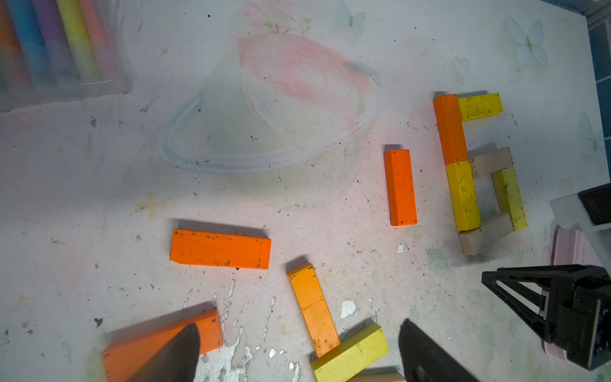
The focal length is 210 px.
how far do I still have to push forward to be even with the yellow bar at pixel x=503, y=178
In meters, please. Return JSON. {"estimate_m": 0.239}
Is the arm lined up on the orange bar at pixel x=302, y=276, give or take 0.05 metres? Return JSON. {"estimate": false}
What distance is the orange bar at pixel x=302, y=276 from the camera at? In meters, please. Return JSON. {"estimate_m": 0.223}
